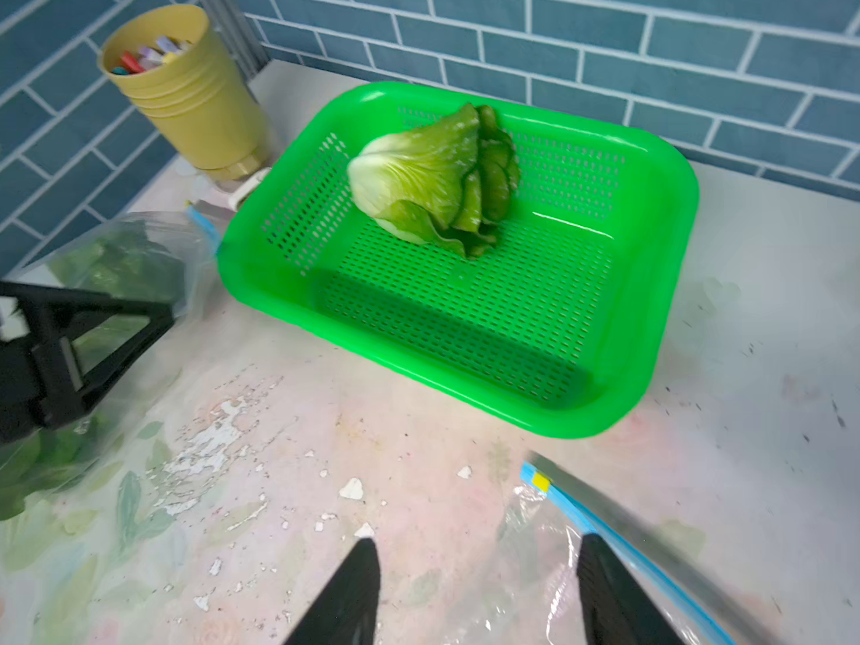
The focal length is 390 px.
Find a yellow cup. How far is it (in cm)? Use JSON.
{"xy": [193, 97], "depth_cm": 41.3}
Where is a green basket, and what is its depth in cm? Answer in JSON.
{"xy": [531, 327], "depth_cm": 38.7}
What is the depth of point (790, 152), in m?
0.40
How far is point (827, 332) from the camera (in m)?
0.36
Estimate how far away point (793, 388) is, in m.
0.34
